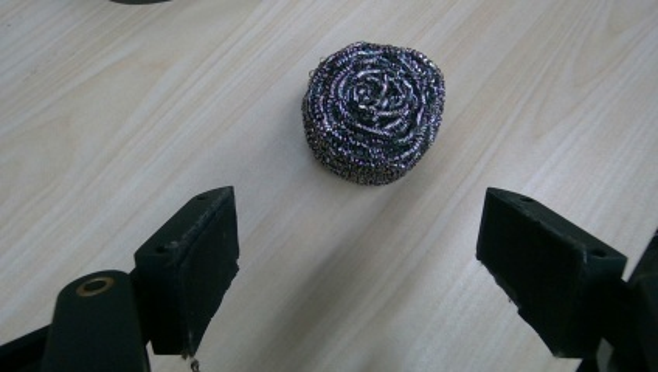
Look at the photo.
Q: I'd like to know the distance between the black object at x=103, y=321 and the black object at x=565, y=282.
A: 0.105 metres.
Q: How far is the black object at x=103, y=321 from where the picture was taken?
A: 0.066 metres.
